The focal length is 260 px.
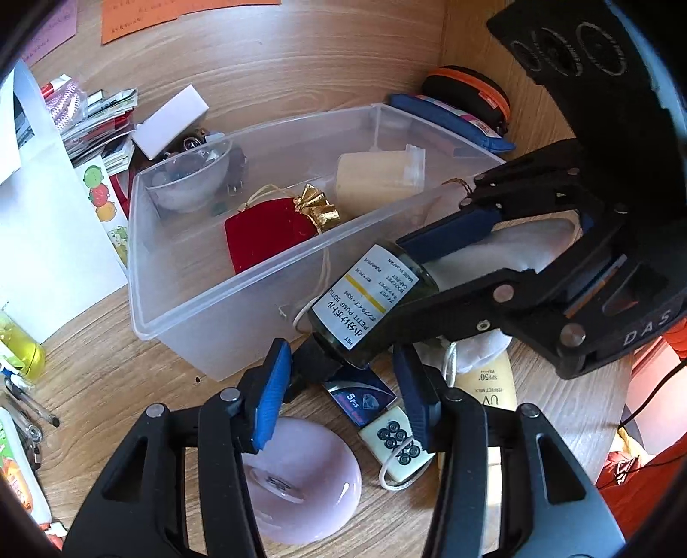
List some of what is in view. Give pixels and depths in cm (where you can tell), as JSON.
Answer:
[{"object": "dark green pump bottle", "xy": [369, 302], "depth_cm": 10.7}, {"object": "cream jar", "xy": [378, 176], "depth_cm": 17.6}, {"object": "red pouch", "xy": [266, 238], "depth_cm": 18.5}, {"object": "sunscreen tube", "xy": [489, 386], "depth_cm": 11.2}, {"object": "pink dish", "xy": [300, 472], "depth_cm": 7.8}, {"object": "clear plastic bin", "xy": [180, 309]}]

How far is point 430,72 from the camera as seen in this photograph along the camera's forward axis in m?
0.34

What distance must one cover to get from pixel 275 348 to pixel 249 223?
12.6 centimetres

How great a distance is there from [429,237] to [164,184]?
8.22 inches

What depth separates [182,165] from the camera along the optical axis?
0.573 feet

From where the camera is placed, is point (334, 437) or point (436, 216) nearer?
point (334, 437)

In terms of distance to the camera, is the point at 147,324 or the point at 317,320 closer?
the point at 147,324

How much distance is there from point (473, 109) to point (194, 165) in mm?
386

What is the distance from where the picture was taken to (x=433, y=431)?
0.07m

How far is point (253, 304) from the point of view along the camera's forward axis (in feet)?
0.34

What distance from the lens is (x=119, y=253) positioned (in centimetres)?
16.2

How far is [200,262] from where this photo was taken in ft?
0.62

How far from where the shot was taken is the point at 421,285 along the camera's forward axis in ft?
0.35

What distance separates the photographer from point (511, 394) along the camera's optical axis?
11.0 centimetres

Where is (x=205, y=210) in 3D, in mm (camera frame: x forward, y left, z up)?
(223, 134, 66)

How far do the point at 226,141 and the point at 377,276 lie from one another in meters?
0.17

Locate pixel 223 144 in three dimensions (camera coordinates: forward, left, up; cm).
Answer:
(18.5, 10.1, 11.2)

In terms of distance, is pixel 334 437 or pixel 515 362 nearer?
pixel 334 437
